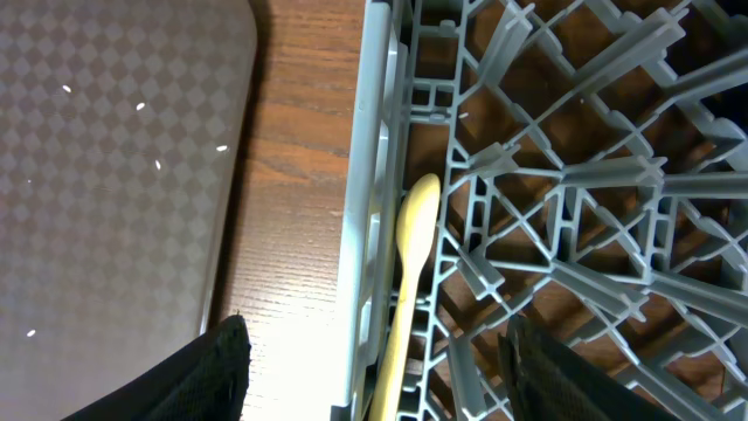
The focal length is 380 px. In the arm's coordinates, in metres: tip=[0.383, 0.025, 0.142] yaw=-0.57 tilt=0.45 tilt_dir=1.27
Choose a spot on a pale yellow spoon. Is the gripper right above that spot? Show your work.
Pale yellow spoon: at (416, 218)
Where the gripper would land: (399, 270)
Gap right in the image ≈ 0.010 m
Gap up in the image ≈ 0.030 m
Image right, in the arm's axes = (cos(yaw), sin(yaw)) = (cos(-0.57), sin(-0.57)) = (0.842, -0.540)
Image up, in the arm's axes = (-sin(yaw), cos(yaw)) = (0.540, 0.842)
Move = gap right × image right + gap up × image up = 0.010 × (0.842, -0.540) + 0.030 × (0.540, 0.842) = (0.025, 0.020) m
New position = tip + move = (0.383, 0.025) + (0.025, 0.020) = (0.408, 0.045) m
Distance to move = √(0.025² + 0.020²) = 0.032 m
Lined up (within 0.02 m)? 0.032 ≥ 0.02, so no
